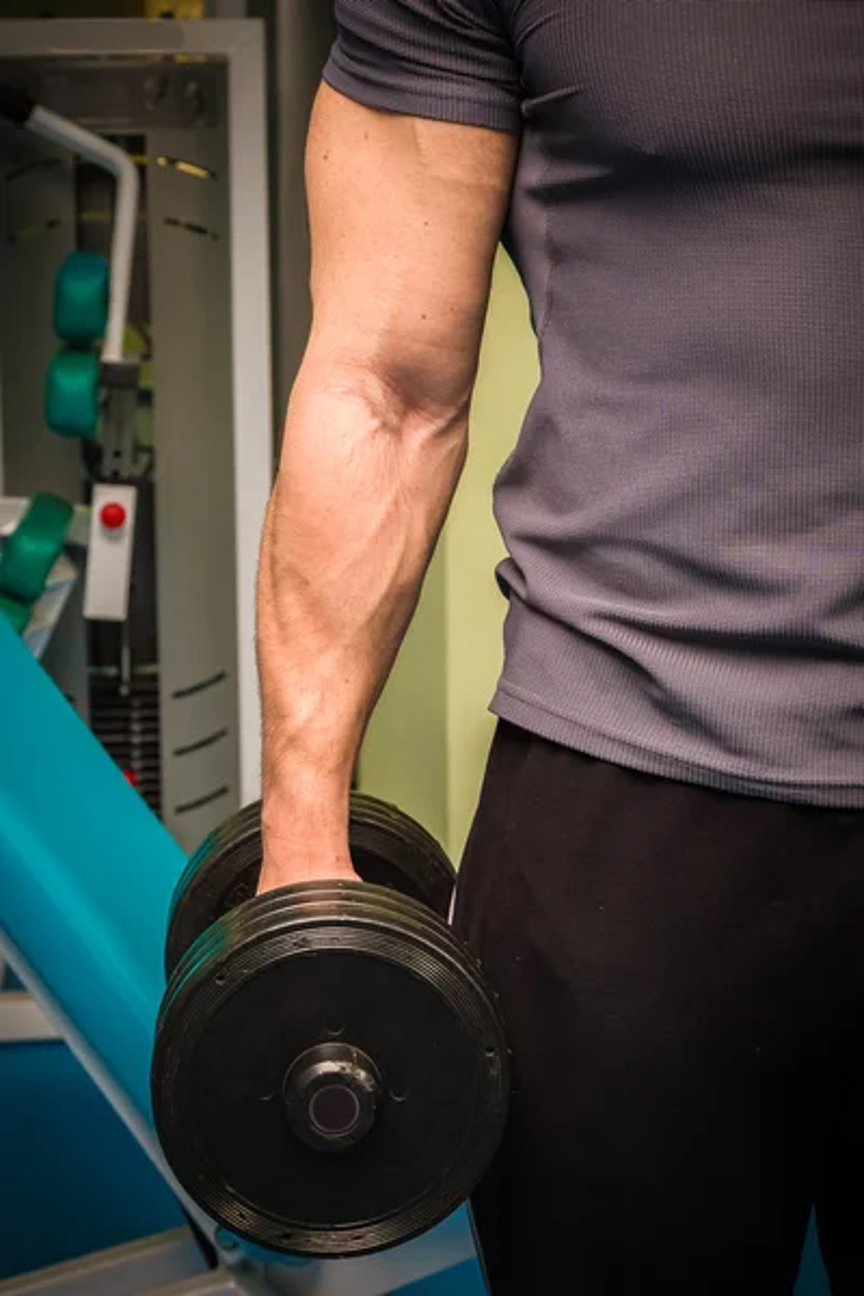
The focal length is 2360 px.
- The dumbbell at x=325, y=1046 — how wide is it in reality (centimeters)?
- approx. 17.0 cm
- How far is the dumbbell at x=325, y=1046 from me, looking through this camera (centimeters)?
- approx. 116.1 cm
